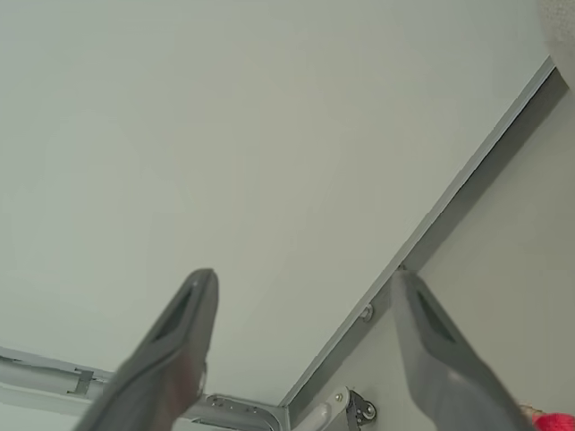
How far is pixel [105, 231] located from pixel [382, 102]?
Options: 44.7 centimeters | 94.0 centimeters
44.7 centimeters
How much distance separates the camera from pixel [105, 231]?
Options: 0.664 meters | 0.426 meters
0.664 meters
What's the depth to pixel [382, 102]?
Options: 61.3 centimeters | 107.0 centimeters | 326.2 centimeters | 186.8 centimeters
61.3 centimeters
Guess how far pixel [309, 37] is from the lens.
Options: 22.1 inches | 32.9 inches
22.1 inches
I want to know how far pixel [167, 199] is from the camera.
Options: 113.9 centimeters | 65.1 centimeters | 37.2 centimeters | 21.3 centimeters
65.1 centimeters
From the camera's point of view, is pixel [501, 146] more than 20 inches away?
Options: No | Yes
Yes
